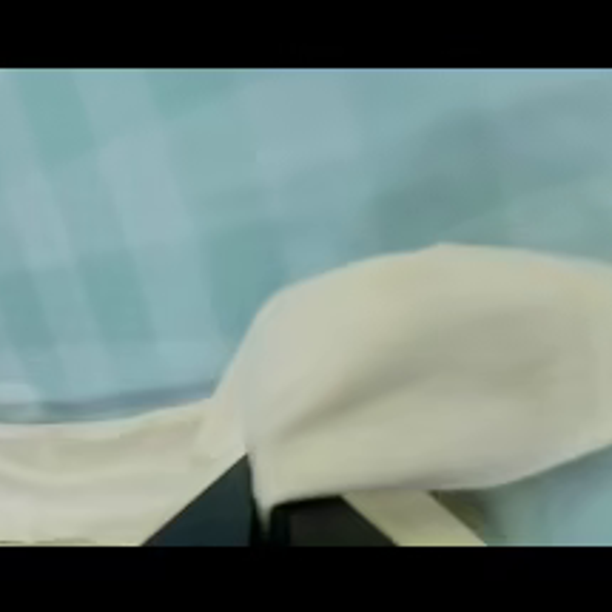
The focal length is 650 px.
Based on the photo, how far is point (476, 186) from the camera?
186 mm

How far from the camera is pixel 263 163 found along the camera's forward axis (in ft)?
0.74

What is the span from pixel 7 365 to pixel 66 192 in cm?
13.4

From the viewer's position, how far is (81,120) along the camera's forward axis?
0.899 ft

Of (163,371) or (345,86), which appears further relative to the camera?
(163,371)

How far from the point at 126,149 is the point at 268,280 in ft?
0.28

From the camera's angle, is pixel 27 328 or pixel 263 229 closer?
pixel 263 229

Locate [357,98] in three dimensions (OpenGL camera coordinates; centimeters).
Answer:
(1.5, 6.2, -19.9)

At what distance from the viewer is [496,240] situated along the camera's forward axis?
18.7 cm

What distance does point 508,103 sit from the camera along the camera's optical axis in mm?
176

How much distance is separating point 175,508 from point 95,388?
0.08 m

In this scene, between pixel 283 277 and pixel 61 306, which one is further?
pixel 61 306

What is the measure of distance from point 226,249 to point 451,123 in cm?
9.7

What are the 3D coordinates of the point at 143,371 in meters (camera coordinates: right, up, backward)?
(-0.075, -0.030, -0.296)

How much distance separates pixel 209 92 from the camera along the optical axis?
0.758 feet

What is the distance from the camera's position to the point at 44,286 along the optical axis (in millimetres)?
324

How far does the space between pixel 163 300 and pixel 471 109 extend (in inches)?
5.86

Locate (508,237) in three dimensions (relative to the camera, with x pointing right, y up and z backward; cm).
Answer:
(5.5, 1.9, -18.5)

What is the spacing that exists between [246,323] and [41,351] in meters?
0.15

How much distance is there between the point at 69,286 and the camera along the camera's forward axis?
31.2 cm

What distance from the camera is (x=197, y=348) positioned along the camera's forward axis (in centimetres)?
27.1
